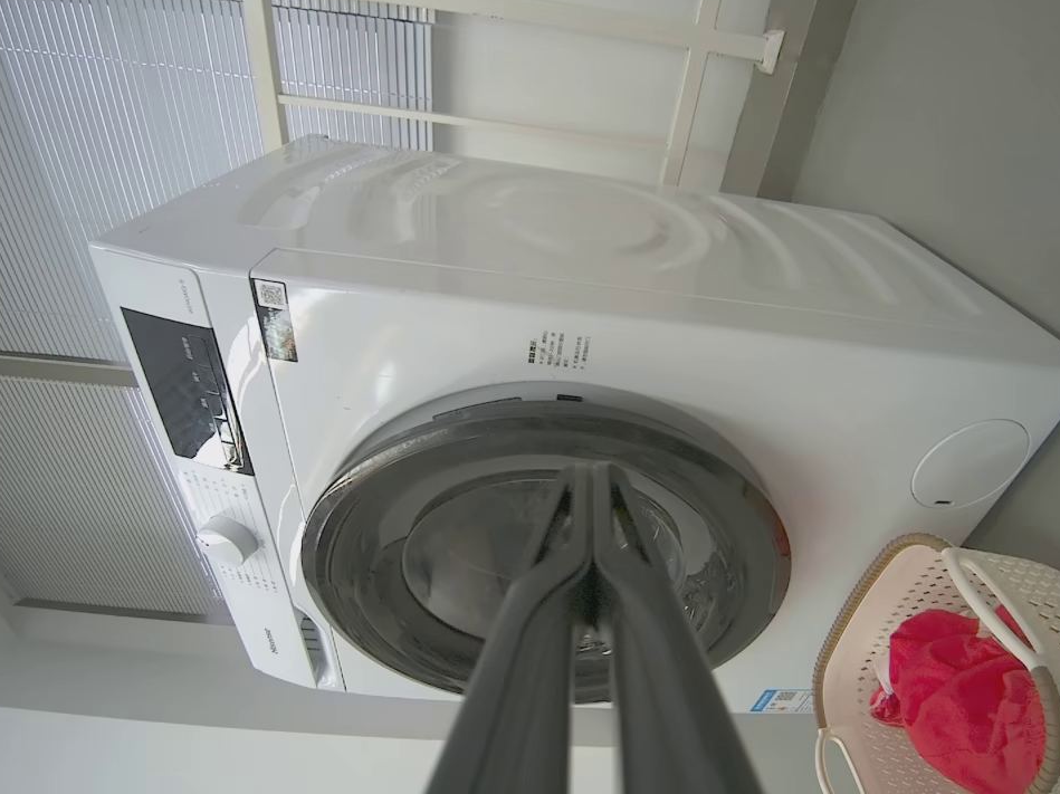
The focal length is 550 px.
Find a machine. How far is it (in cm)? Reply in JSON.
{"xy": [642, 326], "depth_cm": 40.3}
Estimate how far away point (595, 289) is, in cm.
42.2
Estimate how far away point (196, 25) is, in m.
0.942
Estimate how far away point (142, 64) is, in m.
0.972
